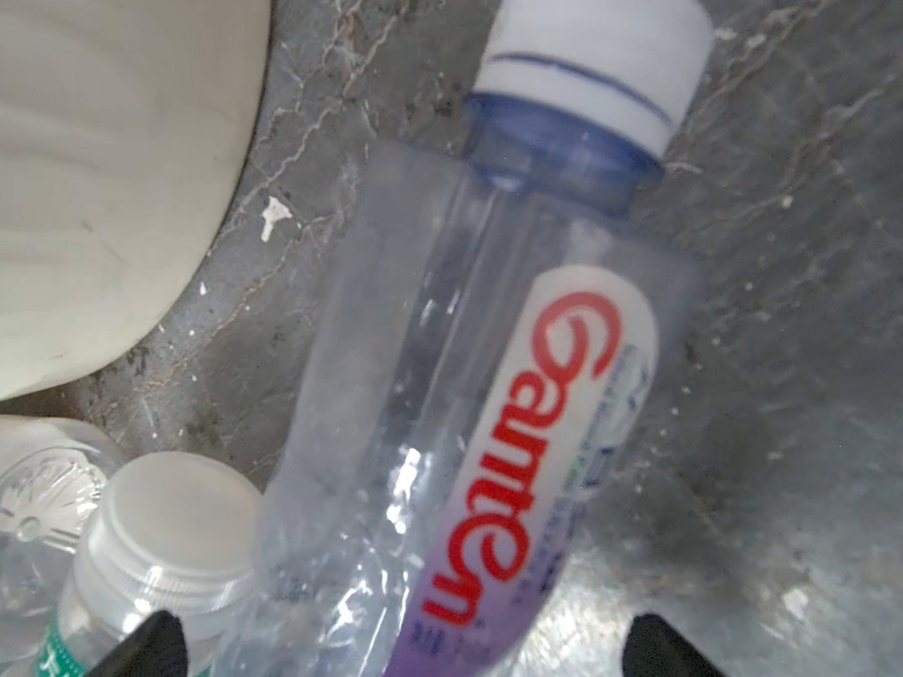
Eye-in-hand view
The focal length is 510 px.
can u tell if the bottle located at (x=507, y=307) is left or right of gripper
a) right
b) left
a
